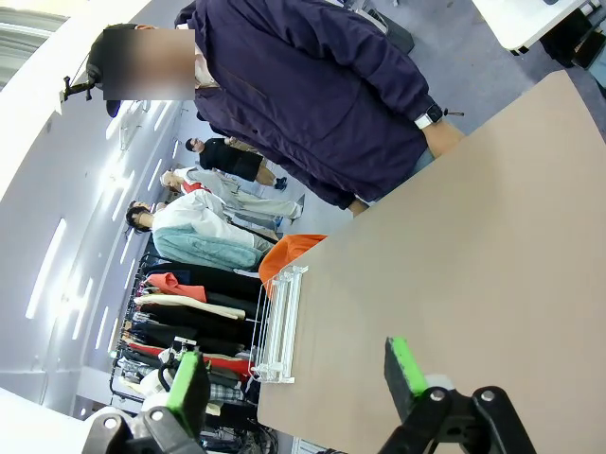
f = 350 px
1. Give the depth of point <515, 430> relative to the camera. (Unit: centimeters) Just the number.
7.1
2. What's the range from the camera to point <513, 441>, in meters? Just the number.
0.071
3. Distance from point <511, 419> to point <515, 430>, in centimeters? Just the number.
0.4
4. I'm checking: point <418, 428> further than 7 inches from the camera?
No
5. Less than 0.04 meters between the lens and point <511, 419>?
No
